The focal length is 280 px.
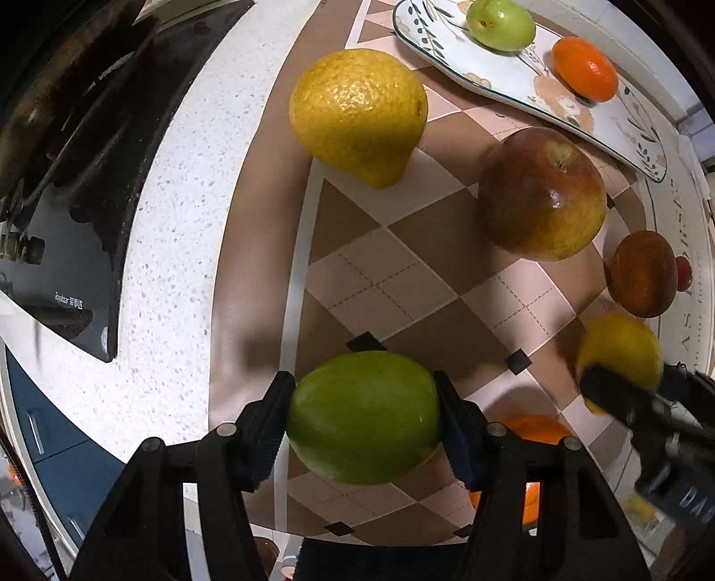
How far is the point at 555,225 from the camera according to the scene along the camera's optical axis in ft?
0.272

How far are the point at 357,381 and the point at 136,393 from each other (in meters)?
0.167

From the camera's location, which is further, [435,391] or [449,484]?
[449,484]

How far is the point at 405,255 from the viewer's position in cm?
13.1

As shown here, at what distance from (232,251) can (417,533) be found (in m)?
0.204

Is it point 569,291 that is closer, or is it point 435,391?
point 435,391

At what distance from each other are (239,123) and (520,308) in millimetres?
205

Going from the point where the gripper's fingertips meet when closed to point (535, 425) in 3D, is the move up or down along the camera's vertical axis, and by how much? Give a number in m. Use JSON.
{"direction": "down", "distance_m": 0.022}

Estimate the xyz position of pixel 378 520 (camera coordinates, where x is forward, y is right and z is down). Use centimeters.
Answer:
(12.7, 1.2, 13.1)

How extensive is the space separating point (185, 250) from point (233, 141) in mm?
75

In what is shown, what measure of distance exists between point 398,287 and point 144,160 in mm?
210

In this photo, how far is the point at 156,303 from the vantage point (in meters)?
0.137

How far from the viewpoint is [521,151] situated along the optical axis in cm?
8.1

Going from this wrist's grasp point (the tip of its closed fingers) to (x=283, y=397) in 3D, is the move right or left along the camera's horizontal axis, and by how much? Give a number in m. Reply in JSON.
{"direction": "left", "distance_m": 0.026}

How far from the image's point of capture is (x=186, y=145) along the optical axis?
14.1 centimetres

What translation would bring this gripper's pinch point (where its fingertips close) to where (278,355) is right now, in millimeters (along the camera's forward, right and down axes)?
(1, -40, -9)

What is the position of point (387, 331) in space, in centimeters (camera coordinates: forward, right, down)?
(13.1, 1.4, 1.3)

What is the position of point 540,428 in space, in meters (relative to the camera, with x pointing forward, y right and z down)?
(0.095, 0.083, 0.057)

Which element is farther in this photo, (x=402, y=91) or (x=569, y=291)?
(x=569, y=291)

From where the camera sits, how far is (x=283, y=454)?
0.426 ft

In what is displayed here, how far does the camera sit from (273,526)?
0.422 ft

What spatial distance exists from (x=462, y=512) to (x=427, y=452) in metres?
0.098

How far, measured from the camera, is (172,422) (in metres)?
0.134

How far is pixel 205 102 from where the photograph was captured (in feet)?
0.465

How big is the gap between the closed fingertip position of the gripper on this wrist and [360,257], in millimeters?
57
